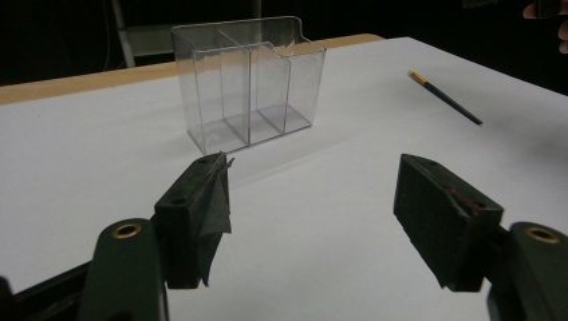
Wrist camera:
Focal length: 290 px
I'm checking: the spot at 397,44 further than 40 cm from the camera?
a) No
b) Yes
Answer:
b)
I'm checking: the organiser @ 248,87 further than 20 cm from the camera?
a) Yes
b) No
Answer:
a)
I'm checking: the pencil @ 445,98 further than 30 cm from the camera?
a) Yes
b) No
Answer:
a)
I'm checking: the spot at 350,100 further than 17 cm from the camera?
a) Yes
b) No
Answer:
a)
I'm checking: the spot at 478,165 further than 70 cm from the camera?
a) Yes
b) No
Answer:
b)
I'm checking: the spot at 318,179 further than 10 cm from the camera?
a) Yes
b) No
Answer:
a)
